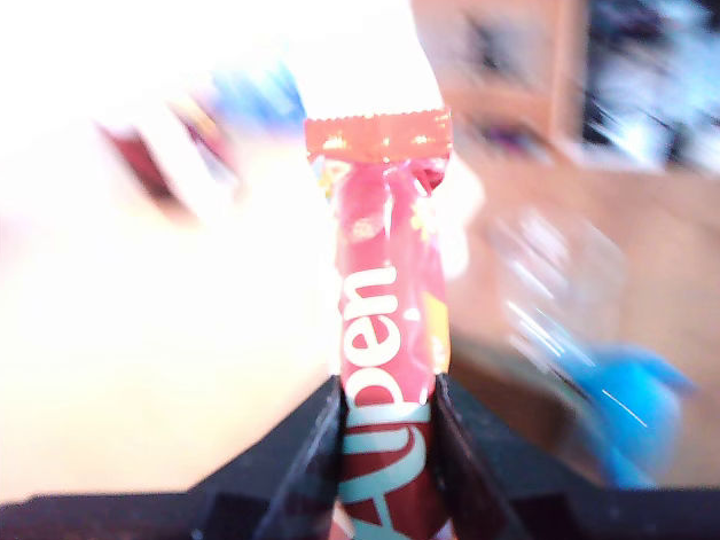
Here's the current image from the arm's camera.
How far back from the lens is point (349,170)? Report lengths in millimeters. 135 millimeters
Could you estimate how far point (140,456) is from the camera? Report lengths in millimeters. 262 millimeters
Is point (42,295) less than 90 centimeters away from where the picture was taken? Yes
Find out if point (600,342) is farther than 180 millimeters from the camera Yes
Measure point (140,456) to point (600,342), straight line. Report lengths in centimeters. 33.3 centimeters
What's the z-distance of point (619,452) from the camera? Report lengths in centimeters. 30.9 centimeters
